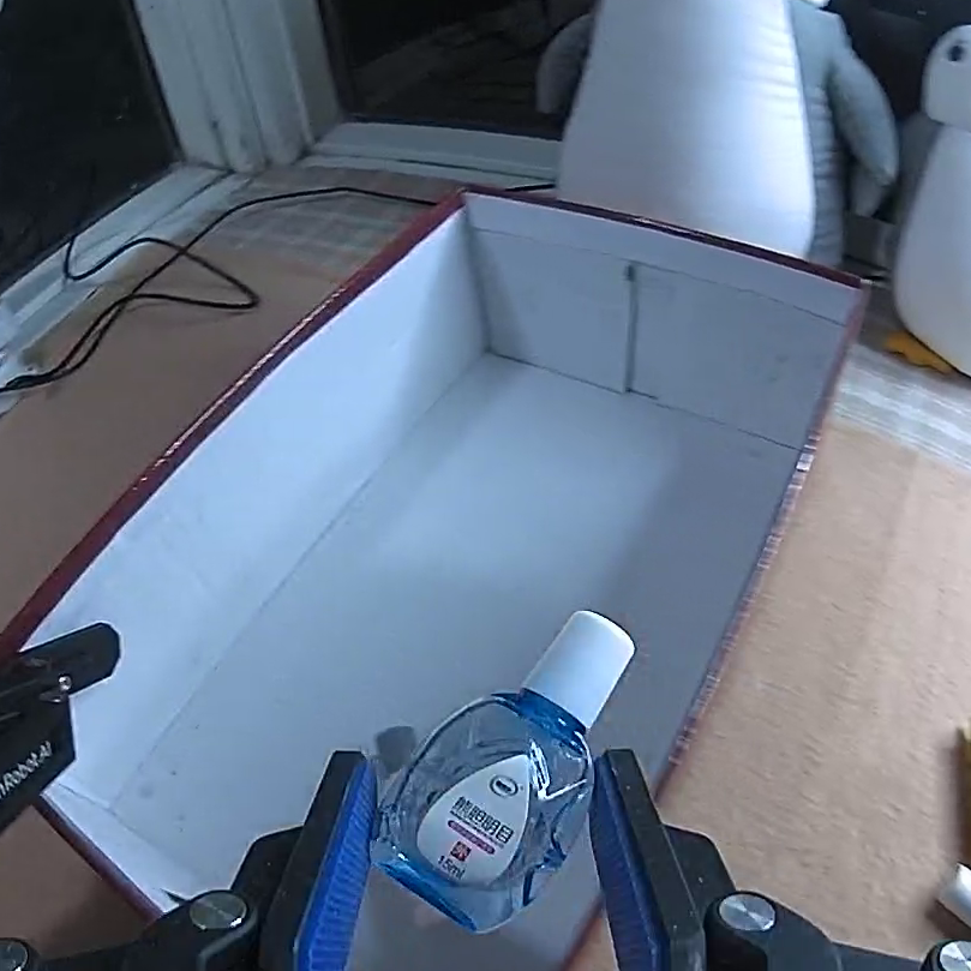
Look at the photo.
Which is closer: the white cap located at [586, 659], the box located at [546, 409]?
white cap
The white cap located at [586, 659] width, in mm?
14
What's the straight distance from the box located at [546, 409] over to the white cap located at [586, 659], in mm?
253
